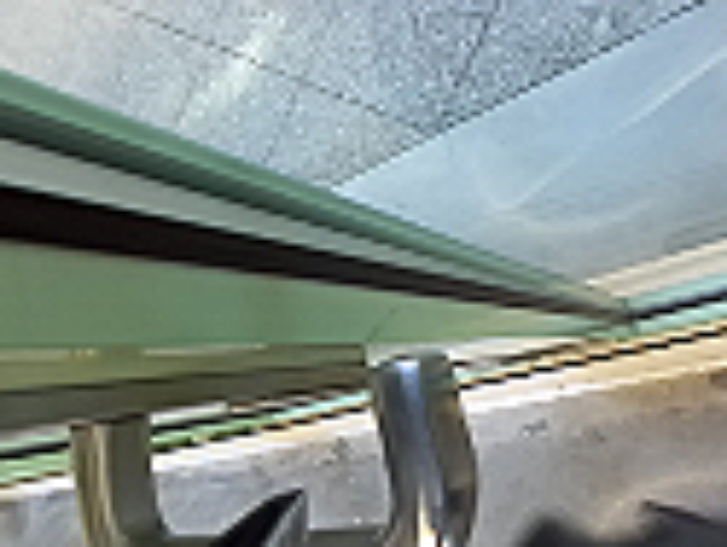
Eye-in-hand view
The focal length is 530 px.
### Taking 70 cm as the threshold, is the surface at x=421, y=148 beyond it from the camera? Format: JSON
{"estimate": true}

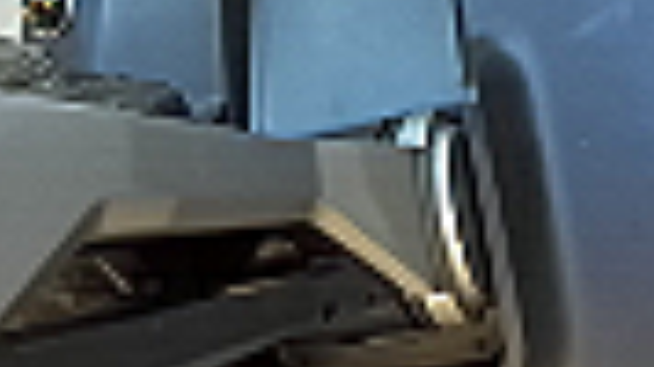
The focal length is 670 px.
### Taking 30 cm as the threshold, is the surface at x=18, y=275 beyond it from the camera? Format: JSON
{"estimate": false}

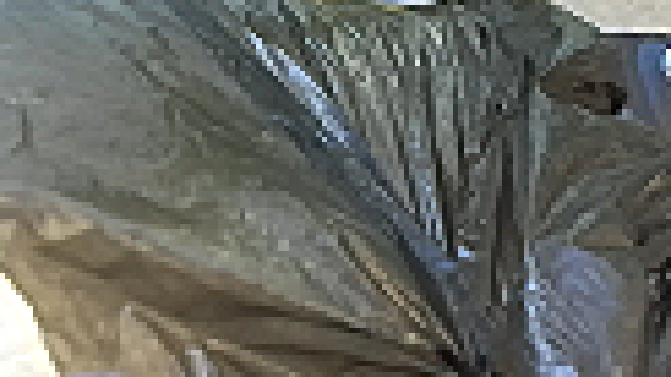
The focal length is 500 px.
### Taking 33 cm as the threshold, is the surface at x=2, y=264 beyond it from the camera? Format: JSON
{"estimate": false}

